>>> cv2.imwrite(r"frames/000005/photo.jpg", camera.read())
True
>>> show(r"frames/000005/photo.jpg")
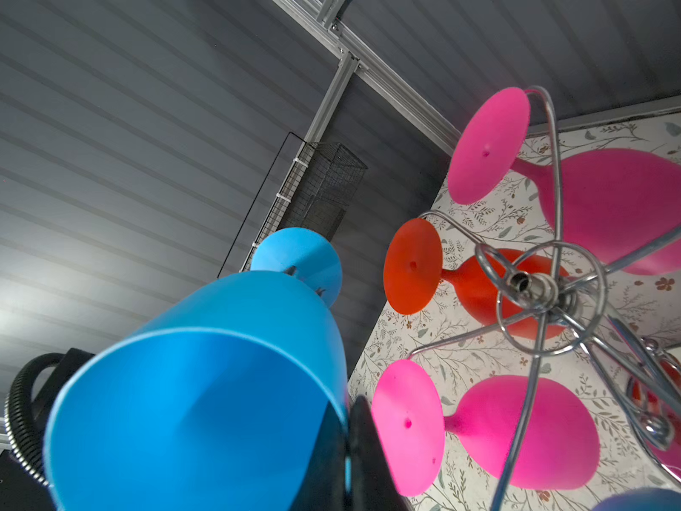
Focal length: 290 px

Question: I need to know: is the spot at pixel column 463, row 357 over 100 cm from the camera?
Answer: No.

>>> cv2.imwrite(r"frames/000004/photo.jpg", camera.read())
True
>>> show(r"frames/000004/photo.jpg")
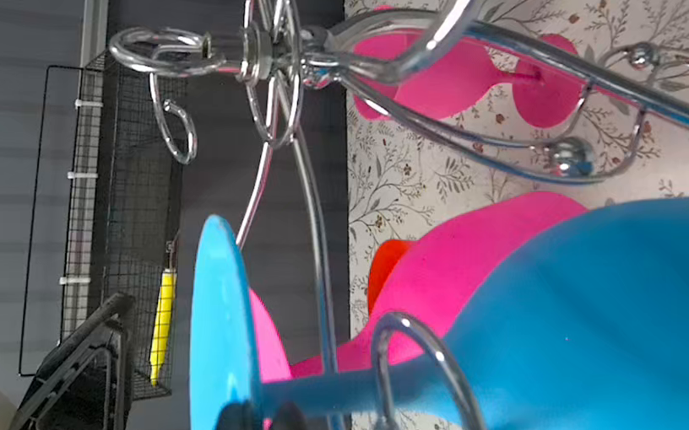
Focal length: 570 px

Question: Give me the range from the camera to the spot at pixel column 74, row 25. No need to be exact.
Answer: About 72 cm.

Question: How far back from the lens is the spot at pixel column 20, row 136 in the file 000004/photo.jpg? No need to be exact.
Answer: About 69 cm.

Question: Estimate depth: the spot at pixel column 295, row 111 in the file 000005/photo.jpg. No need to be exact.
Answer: About 68 cm.

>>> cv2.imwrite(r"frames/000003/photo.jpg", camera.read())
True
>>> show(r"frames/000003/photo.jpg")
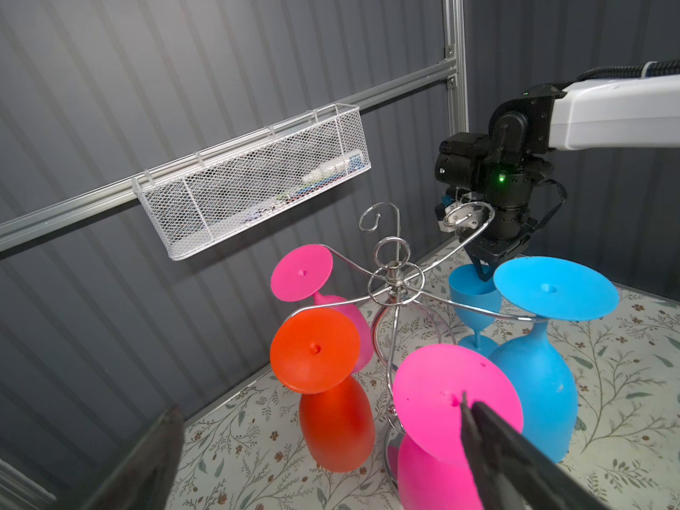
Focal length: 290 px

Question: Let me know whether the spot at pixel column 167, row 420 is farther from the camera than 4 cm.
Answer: Yes.

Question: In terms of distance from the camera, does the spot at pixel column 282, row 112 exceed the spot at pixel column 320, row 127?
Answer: Yes.

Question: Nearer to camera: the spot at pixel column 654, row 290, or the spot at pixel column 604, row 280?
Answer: The spot at pixel column 604, row 280.

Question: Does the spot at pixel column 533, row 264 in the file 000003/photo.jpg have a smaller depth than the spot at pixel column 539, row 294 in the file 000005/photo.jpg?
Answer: No.

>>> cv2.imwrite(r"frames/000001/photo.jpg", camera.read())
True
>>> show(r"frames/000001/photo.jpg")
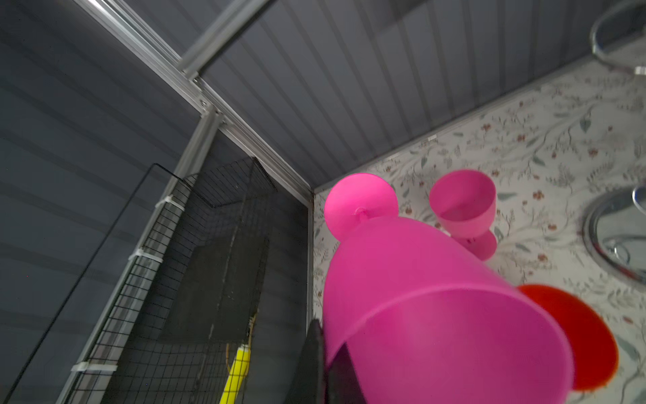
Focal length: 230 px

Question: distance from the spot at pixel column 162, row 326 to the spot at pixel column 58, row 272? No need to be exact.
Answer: About 13 cm.

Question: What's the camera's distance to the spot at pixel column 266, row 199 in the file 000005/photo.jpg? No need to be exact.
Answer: About 70 cm.

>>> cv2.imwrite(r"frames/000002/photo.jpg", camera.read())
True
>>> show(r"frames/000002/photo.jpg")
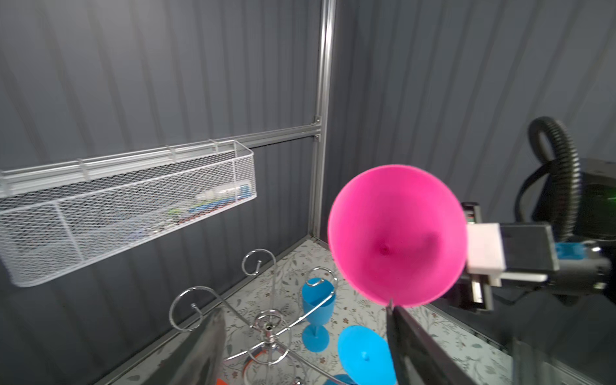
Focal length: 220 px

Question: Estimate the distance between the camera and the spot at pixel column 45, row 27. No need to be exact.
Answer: About 31 cm.

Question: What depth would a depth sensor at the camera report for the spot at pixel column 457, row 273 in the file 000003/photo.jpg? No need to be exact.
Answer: About 54 cm.

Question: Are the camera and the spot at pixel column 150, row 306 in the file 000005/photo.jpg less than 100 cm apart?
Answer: Yes.

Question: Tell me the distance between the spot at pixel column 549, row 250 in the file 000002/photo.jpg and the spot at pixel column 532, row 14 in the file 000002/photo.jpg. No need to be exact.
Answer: About 56 cm.

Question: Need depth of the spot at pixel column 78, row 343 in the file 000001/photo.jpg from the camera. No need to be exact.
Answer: About 26 cm.

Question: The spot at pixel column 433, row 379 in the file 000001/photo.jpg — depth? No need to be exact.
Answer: About 10 cm.

